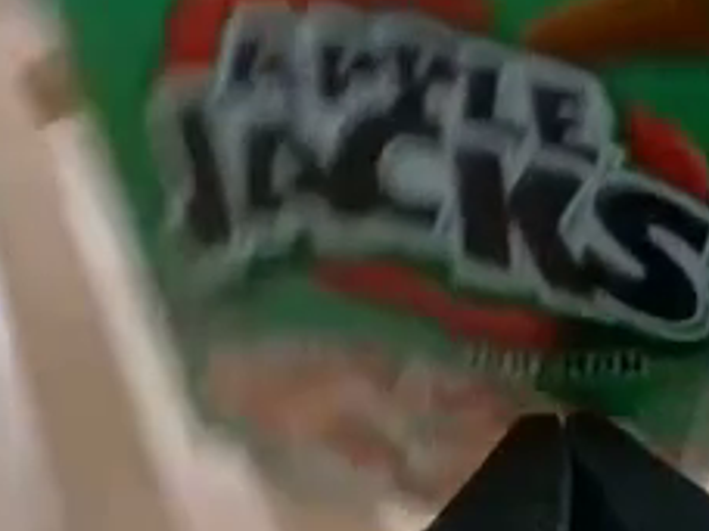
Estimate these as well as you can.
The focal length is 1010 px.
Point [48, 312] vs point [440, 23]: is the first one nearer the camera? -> no
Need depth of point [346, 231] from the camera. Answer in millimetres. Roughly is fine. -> 108 mm
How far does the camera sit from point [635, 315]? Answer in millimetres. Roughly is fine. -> 103 mm
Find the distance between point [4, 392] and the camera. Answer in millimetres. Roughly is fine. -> 356 mm
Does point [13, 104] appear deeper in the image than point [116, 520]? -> yes
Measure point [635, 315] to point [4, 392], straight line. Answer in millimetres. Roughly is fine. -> 295 mm
